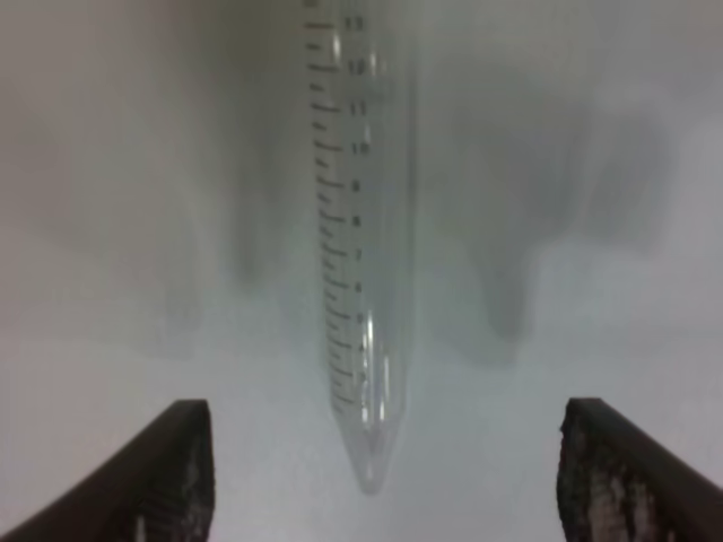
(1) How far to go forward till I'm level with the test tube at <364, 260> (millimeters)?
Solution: 40 mm.
